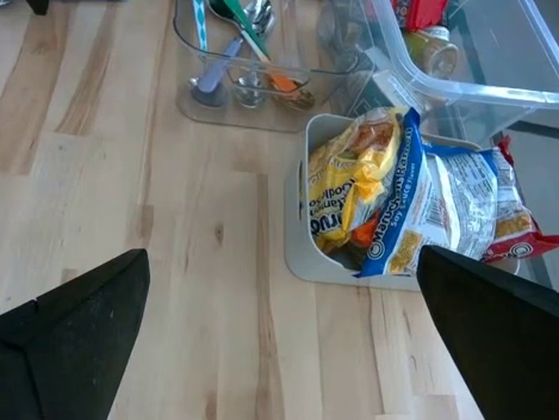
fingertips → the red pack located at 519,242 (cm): 29.3
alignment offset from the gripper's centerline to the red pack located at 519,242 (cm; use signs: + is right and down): 20.5, 8.6
